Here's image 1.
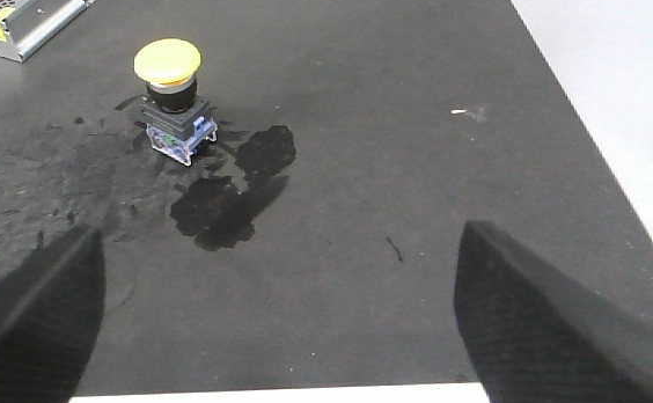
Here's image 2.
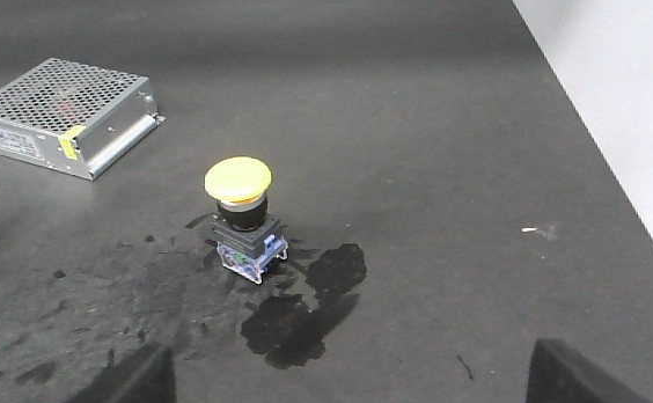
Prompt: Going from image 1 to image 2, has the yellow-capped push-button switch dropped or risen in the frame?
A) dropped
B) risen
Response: A

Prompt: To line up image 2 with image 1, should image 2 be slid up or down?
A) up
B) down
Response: A

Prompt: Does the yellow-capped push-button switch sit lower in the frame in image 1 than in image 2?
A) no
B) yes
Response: A

